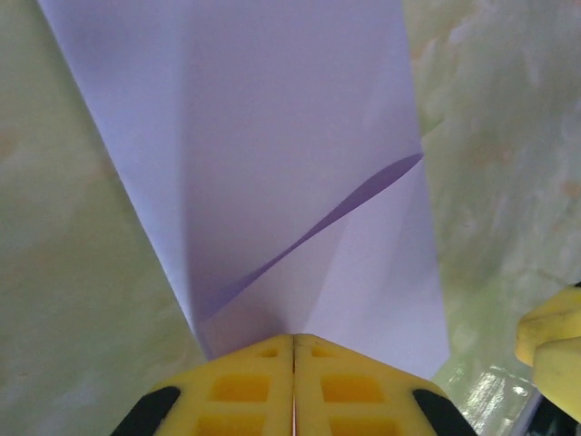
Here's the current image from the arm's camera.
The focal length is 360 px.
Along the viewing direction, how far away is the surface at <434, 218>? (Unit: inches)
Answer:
5.5 in
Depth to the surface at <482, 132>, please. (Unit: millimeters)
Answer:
155 mm
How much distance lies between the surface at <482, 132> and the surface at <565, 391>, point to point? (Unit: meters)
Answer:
0.102 m
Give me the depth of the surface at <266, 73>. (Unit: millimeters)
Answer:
86 mm
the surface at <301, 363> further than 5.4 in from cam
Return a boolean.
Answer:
false
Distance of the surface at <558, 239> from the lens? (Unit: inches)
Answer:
9.4 in
